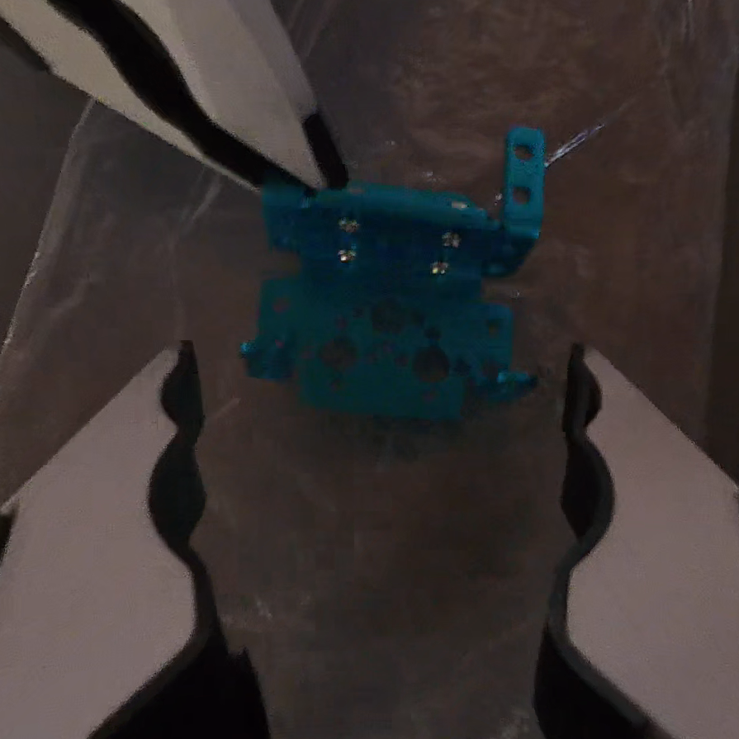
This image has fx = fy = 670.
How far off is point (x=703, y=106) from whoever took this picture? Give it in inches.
7.2
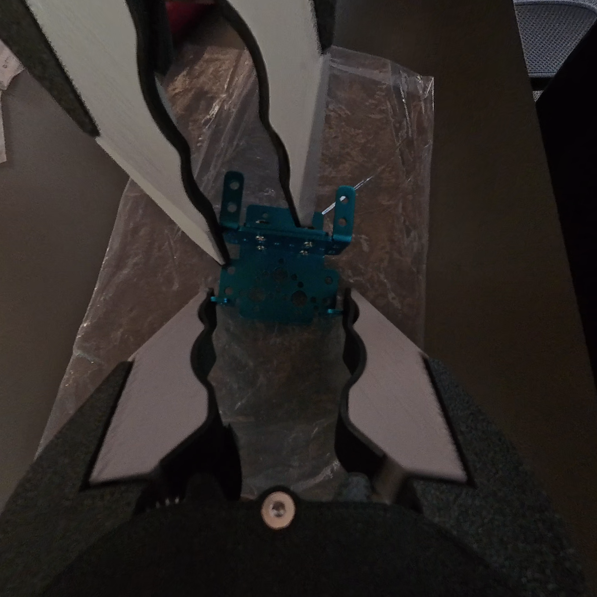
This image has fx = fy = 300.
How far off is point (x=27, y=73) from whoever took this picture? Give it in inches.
8.0
